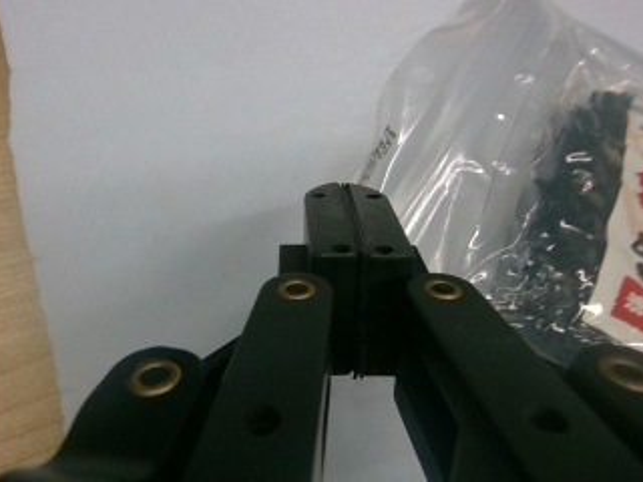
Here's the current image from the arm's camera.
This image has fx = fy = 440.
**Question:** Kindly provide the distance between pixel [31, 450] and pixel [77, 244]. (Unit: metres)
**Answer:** My estimate is 0.05m.

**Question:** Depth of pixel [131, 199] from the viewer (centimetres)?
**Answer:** The depth is 12cm.

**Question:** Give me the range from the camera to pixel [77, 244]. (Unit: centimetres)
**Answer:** Around 11cm.

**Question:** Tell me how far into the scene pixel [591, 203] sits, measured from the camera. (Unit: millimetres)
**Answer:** I'd estimate 136mm.

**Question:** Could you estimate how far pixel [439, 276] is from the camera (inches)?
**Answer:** It's 3in away.

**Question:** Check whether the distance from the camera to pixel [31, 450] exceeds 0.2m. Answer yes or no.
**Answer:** No.

